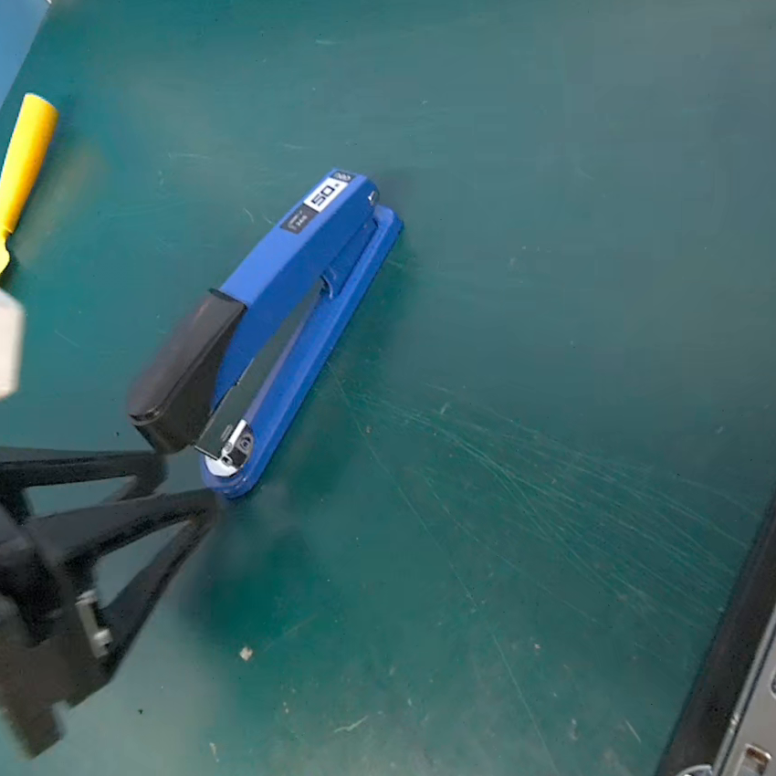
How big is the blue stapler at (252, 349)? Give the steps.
True size ≈ 13.9 cm
Edges: (185, 446), (371, 182)
Size in the image = √((371 - 185)² + (446 - 182)²) = 323 px
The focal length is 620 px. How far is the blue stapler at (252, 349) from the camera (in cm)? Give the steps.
Depth = focal length × true size / size in the image = 620 × 13.9 / 323 = 26.7 cm
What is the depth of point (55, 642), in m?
0.20
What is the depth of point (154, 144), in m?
0.43
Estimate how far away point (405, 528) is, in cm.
24.9
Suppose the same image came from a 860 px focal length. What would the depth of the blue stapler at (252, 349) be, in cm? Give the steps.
Depth = focal length × true size / size in the image = 860 × 13.9 / 323 = 37.0 cm
